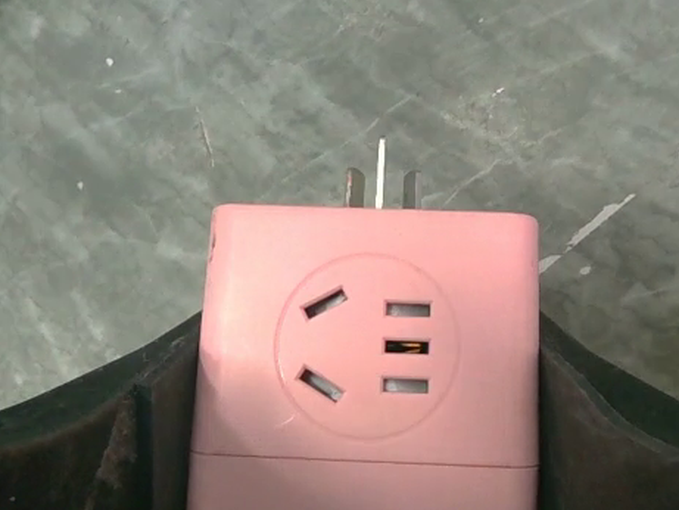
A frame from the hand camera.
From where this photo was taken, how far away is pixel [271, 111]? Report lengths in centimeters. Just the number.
21.1

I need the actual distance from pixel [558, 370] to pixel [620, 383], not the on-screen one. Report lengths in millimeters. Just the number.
10

